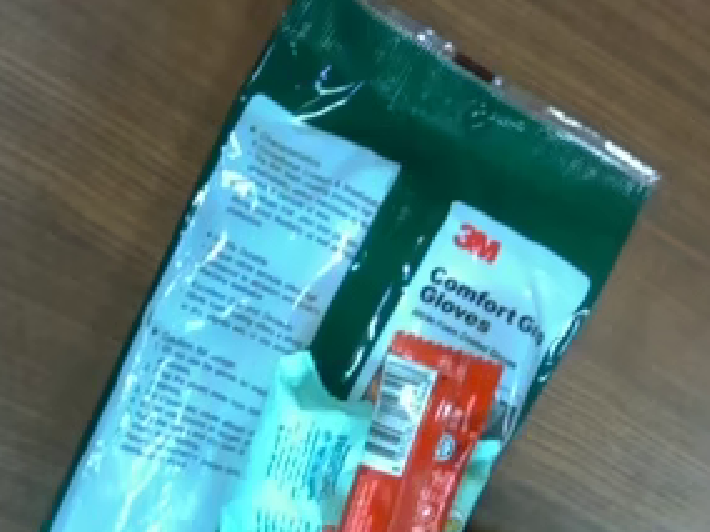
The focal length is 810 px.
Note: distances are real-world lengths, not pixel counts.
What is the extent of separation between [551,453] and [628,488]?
3.7 cm

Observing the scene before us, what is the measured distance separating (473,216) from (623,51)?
0.09 meters

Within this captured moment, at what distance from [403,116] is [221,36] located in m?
0.06

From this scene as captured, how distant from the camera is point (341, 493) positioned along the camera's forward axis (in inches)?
9.06

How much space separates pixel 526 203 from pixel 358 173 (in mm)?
57

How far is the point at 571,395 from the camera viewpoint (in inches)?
11.57

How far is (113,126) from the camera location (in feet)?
0.84

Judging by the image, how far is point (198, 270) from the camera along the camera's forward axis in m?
0.25

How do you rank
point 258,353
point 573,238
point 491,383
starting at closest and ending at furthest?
point 491,383 < point 258,353 < point 573,238

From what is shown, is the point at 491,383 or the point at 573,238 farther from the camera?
the point at 573,238

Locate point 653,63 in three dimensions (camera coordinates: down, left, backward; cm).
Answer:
(-7.2, -10.8, -29.6)

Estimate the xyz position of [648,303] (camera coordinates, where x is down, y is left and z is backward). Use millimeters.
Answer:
(14, -109, -299)

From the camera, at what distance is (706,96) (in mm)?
301

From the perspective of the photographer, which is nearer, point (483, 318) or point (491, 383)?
point (491, 383)

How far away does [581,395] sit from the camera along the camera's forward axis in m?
0.29

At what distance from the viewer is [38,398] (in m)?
0.25

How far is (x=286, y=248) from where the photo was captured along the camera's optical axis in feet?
0.82

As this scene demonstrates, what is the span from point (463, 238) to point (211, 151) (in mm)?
85

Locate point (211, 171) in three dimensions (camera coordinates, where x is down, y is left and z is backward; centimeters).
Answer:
(-2.8, 4.3, -24.9)

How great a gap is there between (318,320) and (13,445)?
103 millimetres

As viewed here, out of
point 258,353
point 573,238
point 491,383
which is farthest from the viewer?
point 573,238

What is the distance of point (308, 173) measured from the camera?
0.829ft
